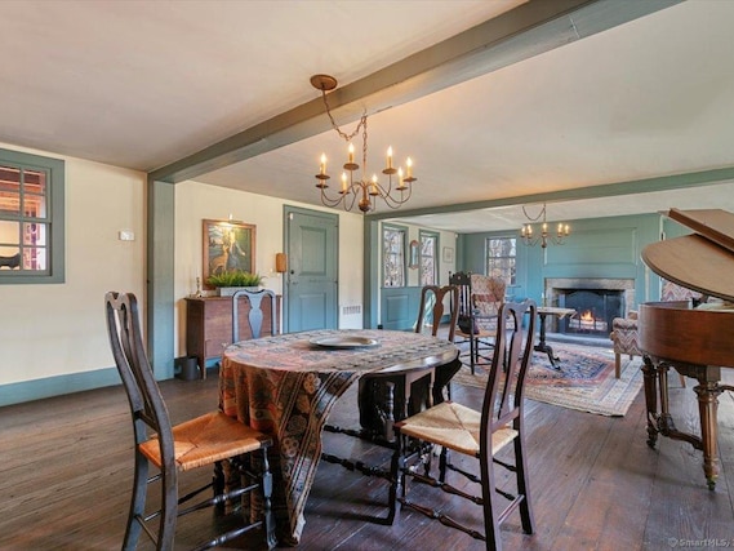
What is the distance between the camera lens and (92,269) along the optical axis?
3820 mm

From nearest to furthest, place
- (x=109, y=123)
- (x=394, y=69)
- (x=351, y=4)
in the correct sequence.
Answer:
(x=351, y=4), (x=394, y=69), (x=109, y=123)

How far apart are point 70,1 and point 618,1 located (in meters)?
2.18

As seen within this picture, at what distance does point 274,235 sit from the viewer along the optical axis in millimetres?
5392

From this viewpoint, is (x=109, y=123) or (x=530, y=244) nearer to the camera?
(x=109, y=123)

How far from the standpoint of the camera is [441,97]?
7.85ft

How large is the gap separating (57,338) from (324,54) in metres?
3.64

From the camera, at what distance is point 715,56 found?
6.17 ft

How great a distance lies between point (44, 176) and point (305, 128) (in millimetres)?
2772

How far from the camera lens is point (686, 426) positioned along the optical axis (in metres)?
2.86

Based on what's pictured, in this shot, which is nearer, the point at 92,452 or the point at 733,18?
the point at 733,18

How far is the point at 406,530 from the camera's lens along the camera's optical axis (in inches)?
67.3

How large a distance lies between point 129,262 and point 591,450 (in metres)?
4.51

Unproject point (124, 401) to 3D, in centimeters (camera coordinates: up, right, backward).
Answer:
(-114, -218, -344)

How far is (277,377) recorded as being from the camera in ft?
5.35

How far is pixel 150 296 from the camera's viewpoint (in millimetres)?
4116

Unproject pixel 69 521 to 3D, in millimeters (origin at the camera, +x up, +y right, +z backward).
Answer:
(-1150, -1389, -1782)

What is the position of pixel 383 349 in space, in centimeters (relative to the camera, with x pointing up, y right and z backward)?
(-41, 9, -209)

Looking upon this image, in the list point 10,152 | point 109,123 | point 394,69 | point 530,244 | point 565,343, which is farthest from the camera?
point 530,244

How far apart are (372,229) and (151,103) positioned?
14.9 feet

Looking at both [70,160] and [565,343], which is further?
[565,343]

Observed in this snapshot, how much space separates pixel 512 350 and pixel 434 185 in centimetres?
339

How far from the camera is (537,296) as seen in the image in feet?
26.0
